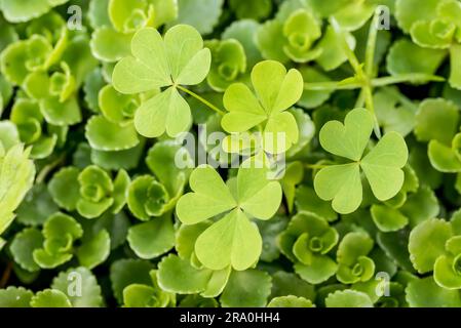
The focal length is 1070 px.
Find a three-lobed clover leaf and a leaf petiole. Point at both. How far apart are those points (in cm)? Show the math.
Three-lobed clover leaf: at (162, 74), depth ≈ 21.1 cm
Leaf petiole: at (201, 99), depth ≈ 21.0 cm
Difference in the image plane ≈ 0.9 cm
Depth difference = 21.1 − 21.0 = 0.1 cm
Straight-line distance = √(difference in the image plane² + depth difference²) = √(0.9² + 0.1²) = 0.9 cm
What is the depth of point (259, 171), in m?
0.210
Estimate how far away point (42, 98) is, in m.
0.251
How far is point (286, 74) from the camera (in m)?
0.210
